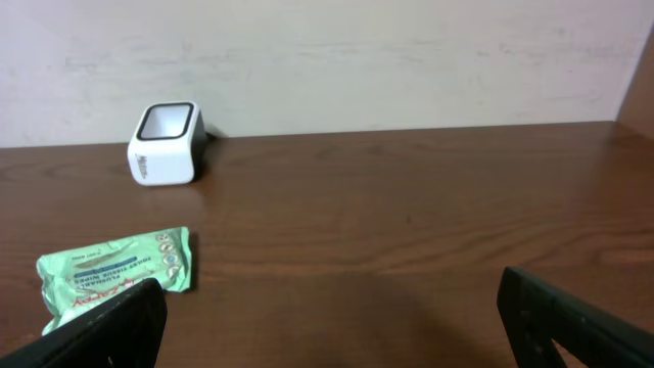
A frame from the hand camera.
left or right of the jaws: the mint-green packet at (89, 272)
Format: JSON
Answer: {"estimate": "left"}
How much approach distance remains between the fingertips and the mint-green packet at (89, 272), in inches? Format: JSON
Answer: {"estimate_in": 6.1}
